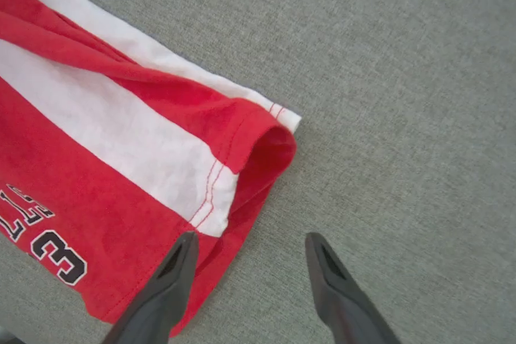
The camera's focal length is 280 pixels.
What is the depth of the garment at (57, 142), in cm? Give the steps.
Physical size ≈ 13.5 cm
Opposite edges: (7, 236), (123, 22)
Apparent size = √((123 - 7)² + (236 - 22)²) = 243 px
Depth = focal length · physical size / apparent size = 280 · 13.5 / 243 = 15.6 cm
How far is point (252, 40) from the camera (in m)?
0.159
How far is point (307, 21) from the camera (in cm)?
16.0
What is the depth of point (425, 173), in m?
0.159
